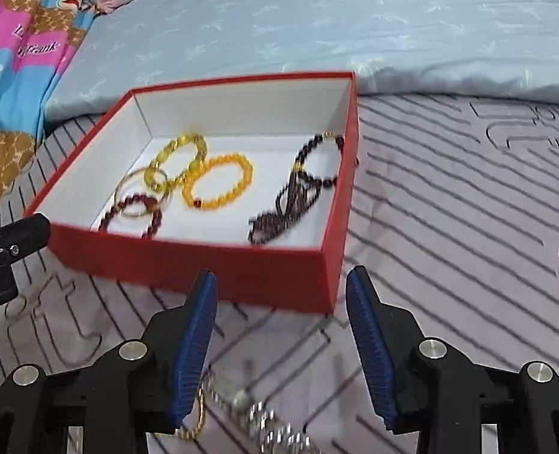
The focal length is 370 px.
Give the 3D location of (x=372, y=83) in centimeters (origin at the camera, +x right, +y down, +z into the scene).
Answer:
(9.5, -14.4, 34.9)

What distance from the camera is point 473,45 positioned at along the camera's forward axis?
35.5cm

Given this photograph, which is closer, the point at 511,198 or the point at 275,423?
the point at 275,423

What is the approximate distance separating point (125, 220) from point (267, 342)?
170 millimetres

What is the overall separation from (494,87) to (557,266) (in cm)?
21.1

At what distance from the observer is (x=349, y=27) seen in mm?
420

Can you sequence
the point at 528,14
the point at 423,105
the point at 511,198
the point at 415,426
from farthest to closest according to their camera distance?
1. the point at 528,14
2. the point at 423,105
3. the point at 511,198
4. the point at 415,426

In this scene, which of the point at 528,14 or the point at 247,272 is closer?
the point at 247,272

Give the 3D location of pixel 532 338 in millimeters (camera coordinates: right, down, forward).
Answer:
(149, 71, 178)

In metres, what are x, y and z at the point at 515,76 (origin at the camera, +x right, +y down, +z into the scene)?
(0.249, -0.151, 0.310)

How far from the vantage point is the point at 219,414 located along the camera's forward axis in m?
0.193

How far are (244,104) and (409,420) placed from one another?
31.0 centimetres

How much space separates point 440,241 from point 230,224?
15.4 centimetres

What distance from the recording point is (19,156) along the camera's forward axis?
1.405 ft

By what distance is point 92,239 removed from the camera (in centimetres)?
21.8

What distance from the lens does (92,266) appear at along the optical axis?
258 mm

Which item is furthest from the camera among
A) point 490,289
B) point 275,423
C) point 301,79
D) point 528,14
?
point 528,14

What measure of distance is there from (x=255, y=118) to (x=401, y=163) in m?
0.141

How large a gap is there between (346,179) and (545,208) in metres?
0.161

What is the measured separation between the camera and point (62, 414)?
0.217 ft

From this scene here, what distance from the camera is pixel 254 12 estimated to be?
51.7cm

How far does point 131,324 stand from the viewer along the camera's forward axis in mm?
239

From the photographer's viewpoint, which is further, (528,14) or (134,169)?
(528,14)
